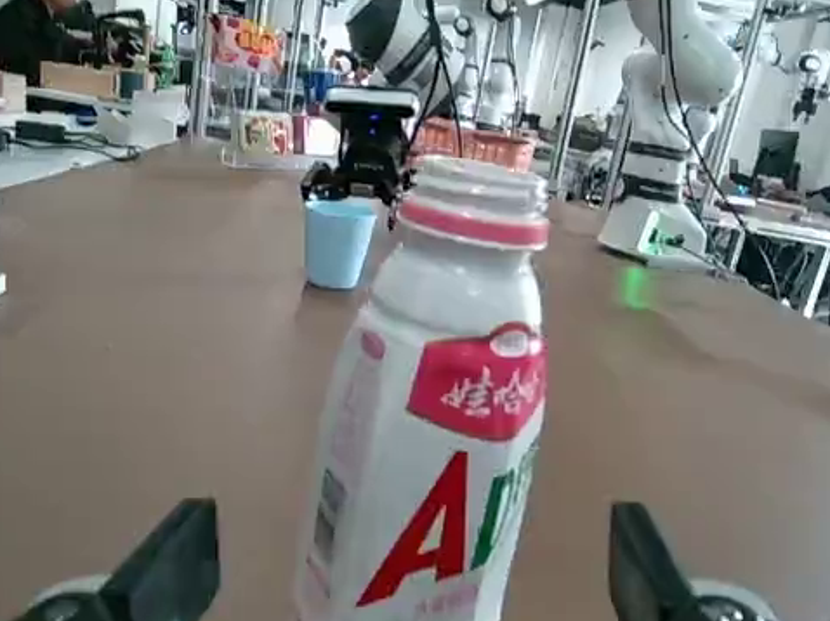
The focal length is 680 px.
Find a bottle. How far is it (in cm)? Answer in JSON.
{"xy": [426, 441], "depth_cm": 17.3}
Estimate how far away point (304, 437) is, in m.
0.41
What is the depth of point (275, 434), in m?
0.41
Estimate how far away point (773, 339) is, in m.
0.86
